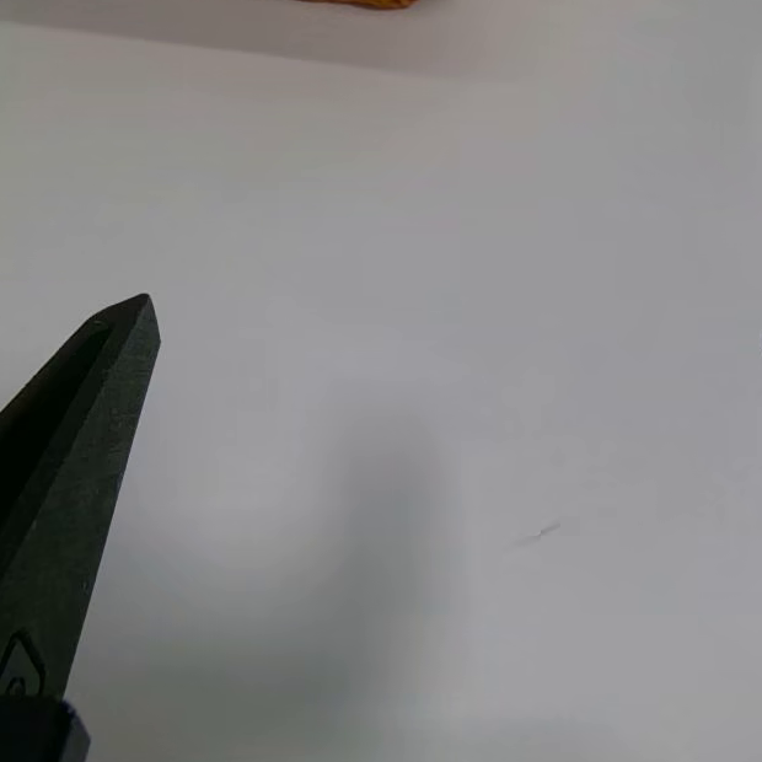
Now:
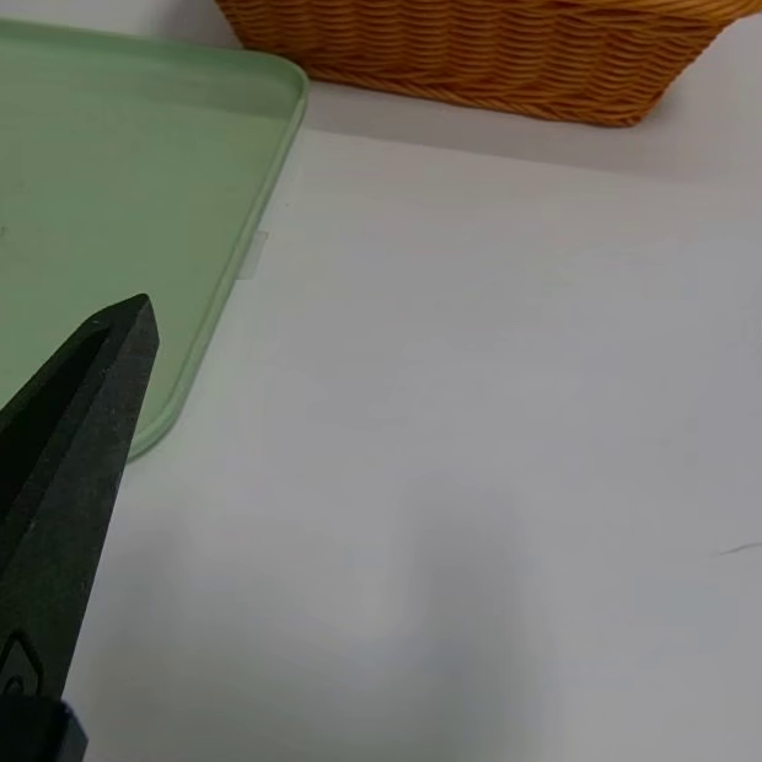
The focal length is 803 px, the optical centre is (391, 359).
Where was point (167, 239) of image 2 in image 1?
out of view
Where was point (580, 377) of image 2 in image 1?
[360, 346]
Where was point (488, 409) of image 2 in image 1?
[254, 403]
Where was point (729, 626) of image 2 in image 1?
[532, 631]
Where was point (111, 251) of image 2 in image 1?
out of view
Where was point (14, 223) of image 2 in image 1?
out of view
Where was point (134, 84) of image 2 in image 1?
out of view
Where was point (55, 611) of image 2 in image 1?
on the gripper
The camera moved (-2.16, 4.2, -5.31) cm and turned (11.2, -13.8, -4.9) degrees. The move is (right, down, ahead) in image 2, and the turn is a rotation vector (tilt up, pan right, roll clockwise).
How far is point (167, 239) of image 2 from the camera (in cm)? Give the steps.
In image 1: out of view, so can't triangulate
Depth by eye: about 34.3 cm
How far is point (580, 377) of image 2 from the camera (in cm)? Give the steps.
In image 1: (360, 346)
Lens distortion: small
Corrected for the turn = (360, 346) rotated by (-11.2, 13.8, 4.9) degrees = (551, 512)
Parallax in y = 512 - 377 = 135 px
Pixels from centre = 512 - 359 = 153 px
Depth = (focal length * move down - pixels from centre * move ahead) / parallax = (803 * 4.2 - 153 * (-5.31)) / 135 = (3372.6 - (-812.43)) / 135 = 4185.03 / 135 = 31.0 cm
